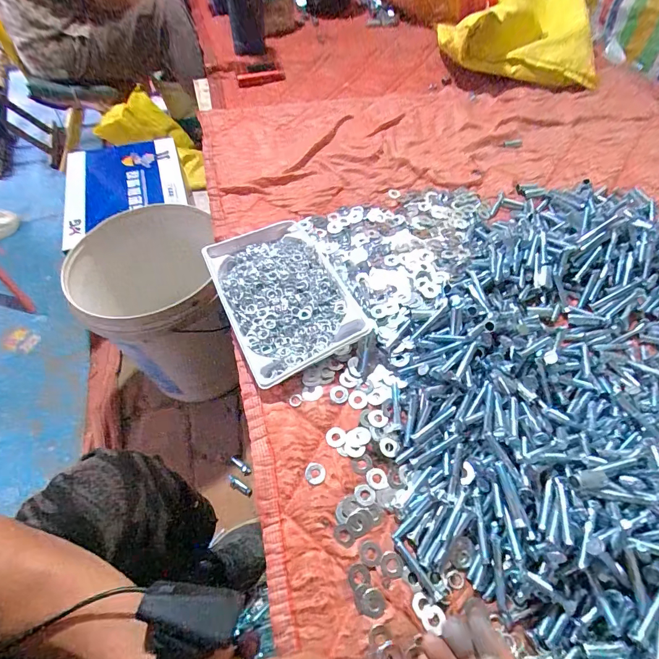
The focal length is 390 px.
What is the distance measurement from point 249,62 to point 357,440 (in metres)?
0.70

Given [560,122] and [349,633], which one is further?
[560,122]

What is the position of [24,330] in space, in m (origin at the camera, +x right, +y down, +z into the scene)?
(-0.770, 0.002, 0.980)

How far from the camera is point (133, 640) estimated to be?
282 millimetres

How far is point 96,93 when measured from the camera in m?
0.96

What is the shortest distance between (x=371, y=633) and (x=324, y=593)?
0.05 meters

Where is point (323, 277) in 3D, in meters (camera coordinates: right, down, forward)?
(-0.009, -0.070, 0.523)

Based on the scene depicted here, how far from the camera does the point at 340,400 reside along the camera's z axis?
45.6 cm

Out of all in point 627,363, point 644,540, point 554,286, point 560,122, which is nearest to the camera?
point 644,540

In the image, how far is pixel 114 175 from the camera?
0.94 metres

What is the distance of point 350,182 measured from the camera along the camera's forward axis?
646 millimetres

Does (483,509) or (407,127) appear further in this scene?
(407,127)

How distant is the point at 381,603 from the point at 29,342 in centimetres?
102.9

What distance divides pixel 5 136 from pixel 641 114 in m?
1.55

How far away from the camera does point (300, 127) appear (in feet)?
2.32

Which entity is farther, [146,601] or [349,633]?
[349,633]

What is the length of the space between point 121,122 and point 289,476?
1.11 metres

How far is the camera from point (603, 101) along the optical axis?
731 millimetres

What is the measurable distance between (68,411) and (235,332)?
68.4 centimetres

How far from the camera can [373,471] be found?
1.352 feet

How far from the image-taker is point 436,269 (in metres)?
0.51

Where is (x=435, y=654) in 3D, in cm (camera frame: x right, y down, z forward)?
(8.3, 25.5, 30.5)

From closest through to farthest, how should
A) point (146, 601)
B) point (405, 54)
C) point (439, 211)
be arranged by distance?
point (146, 601), point (439, 211), point (405, 54)
